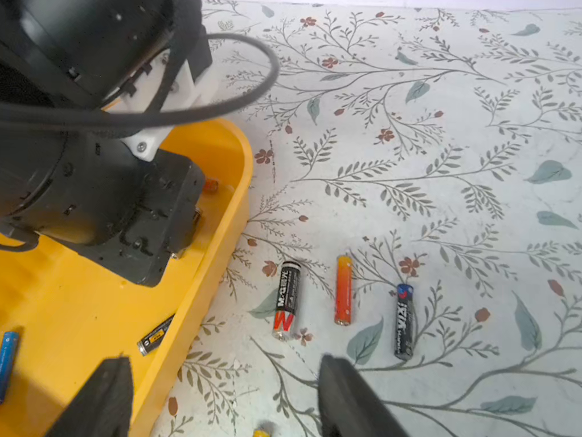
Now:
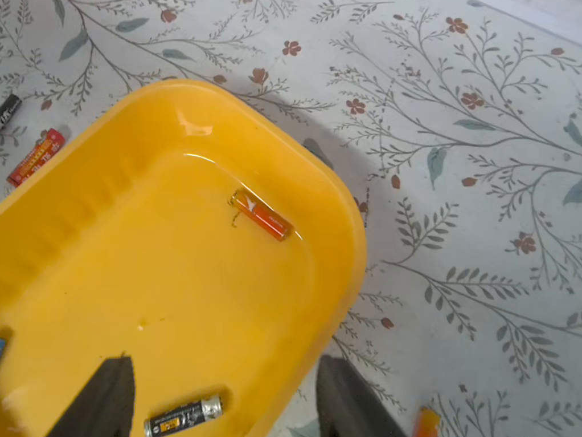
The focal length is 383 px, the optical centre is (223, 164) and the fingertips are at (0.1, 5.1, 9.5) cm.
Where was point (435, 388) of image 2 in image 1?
[346, 246]
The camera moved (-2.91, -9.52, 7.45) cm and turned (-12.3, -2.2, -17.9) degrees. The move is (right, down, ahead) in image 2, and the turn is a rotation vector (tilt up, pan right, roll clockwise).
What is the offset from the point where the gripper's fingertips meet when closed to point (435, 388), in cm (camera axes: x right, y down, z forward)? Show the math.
Same point in image 1: (346, 246)
Lens distortion: small
Corrected for the turn = (346, 246) rotated by (12.3, 2.2, 17.9) degrees = (340, 199)
Shift in y = 199 - 388 = -189 px
Pixels from centre = 199 - 164 = 35 px
Depth = (focal length * move down - pixels from centre * move ahead) / shift = (383 * (-9.52) - 35 * 7.45) / (-189) = (-3646.16 - 260.75) / (-189) = -3906.91 / (-189) = 20.7 cm
Right of the camera ~ 11.5 cm
Down from the camera ~ 11.3 cm
Offset = (right, down, depth) - fingertips = (11.5, 11.3, 20.7) - (0.1, 5.1, 9.5) = (11.4, 6.2, 11.2) cm
If I closed now, would that point be between the fingertips? no
